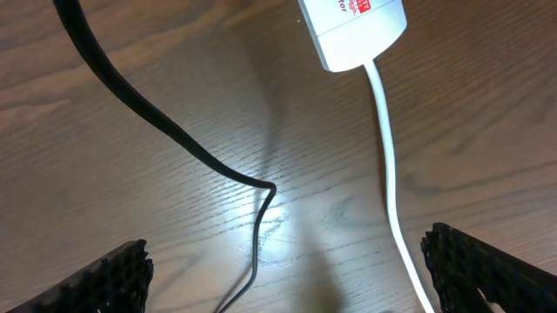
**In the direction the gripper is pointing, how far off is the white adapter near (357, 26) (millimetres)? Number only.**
139

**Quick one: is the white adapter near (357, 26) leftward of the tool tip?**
Nope.

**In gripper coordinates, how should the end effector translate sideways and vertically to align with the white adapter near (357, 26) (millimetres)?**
right by 54, then up by 72

